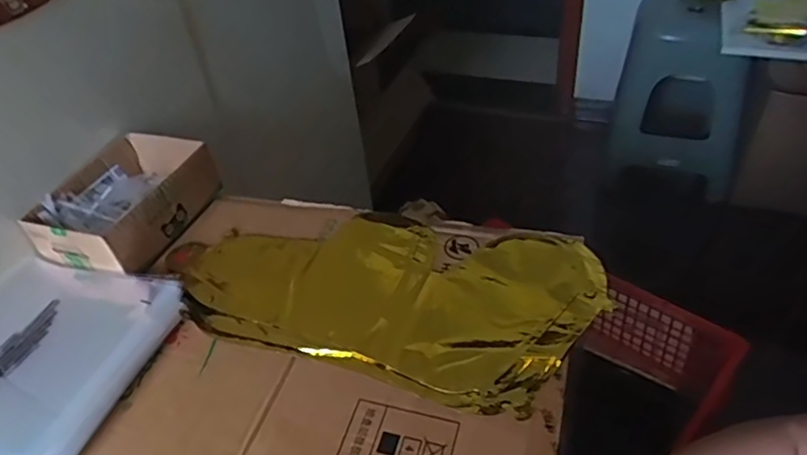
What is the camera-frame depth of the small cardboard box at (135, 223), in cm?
70.6
